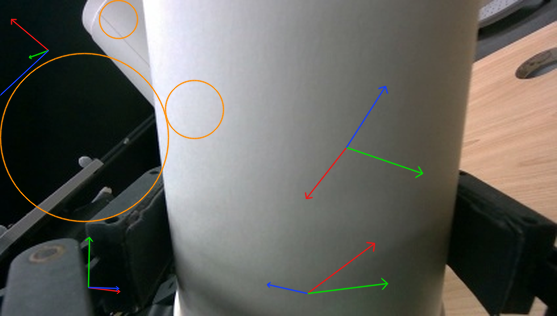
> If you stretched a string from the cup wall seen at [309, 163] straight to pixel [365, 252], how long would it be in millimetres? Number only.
23
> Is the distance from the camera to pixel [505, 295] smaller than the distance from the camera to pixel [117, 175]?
yes
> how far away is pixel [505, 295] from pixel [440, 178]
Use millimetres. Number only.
31
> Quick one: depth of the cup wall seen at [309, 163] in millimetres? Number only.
55
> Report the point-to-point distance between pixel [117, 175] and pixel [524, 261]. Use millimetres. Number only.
1452
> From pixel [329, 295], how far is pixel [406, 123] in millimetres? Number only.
40
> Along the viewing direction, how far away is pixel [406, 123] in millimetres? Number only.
55
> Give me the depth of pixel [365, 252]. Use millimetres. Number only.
61
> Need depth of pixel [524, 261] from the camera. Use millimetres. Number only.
61
